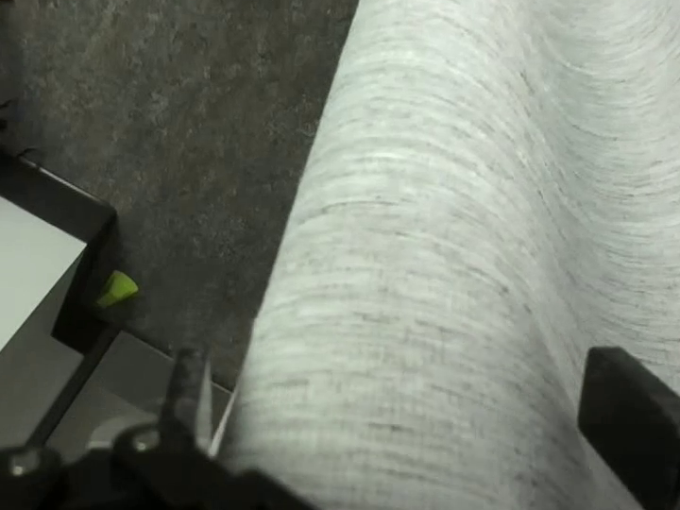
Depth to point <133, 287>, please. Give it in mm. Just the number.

1952

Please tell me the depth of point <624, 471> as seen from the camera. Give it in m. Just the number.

0.146

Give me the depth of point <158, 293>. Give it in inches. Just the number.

77.0

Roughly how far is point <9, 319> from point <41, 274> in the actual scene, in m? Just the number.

0.160

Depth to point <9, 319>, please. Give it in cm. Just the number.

151.1

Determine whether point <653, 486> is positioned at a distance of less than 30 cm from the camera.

Yep.

